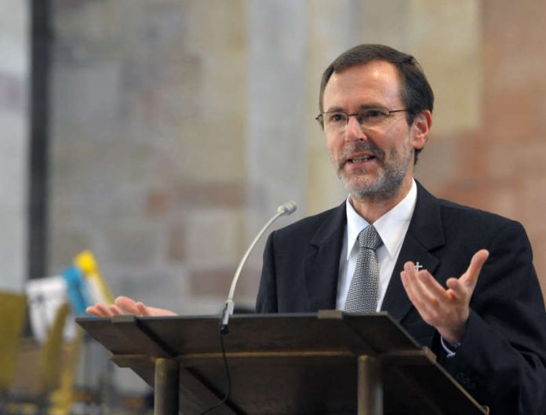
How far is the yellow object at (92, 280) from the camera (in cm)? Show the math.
Opposite edges: (81, 251), (106, 304)
Physical size across the line of sight ≈ 42.5 cm
Apparent size = √((106 − 81)² + (304 − 251)²) = 59 px
Focal length ≈ 2540 px
Depth = focal length × physical size ÷ apparent size = 2540 × 42.5 ÷ 59 = 1829.7 cm
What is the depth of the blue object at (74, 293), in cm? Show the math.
Opposite edges: (70, 265), (84, 314)
Physical size across the line of sight ≈ 37.4 cm
Apparent size = √((84 − 70)² + (314 − 265)²) = 51 px
Depth = focal length × physical size ÷ apparent size = 2540 × 37.4 ÷ 51 = 1862.7 cm
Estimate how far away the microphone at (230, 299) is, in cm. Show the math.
Opposite edges: (293, 201), (220, 329)
Physical size across the line of sight ≈ 41.9 cm
Apparent size = √((293 − 220)² + (329 − 201)²) = 147 px
Depth = focal length × physical size ÷ apparent size = 2540 × 41.9 ÷ 147 = 724.0 cm
